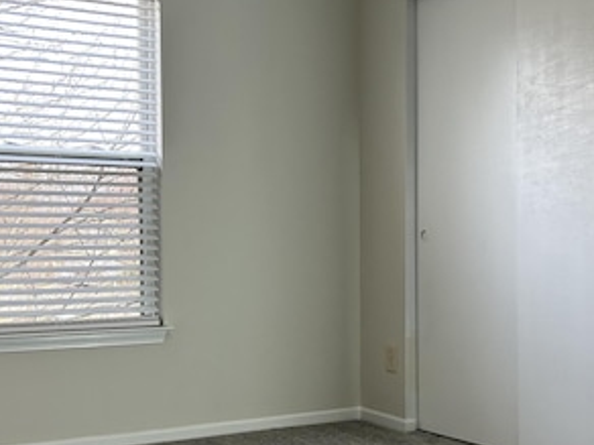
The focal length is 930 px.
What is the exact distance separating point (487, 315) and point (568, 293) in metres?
0.51

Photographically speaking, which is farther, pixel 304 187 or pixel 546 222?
pixel 304 187

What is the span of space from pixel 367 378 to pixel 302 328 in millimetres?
423

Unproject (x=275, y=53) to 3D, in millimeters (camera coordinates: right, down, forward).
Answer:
(-98, -789, 4400)

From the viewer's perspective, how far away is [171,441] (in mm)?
4045

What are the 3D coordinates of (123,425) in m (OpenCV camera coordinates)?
(-0.74, 0.87, 3.98)

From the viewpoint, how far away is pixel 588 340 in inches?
131

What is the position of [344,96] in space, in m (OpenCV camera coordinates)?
(0.24, -0.62, 4.59)

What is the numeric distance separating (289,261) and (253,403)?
0.69 meters

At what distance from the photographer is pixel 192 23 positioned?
418 centimetres

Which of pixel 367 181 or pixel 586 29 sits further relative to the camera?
pixel 367 181

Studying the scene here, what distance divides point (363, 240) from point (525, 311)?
3.77 feet

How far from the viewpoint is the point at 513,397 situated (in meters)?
3.72

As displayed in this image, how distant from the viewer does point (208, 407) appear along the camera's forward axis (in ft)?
13.7

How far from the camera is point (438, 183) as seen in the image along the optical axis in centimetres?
414

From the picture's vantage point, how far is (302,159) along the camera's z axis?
4457mm

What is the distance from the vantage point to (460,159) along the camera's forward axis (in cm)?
401

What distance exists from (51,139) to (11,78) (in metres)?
0.28

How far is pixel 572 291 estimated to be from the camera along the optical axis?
339 cm

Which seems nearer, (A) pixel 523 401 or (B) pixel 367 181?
(A) pixel 523 401

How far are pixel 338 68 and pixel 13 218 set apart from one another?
5.66 ft
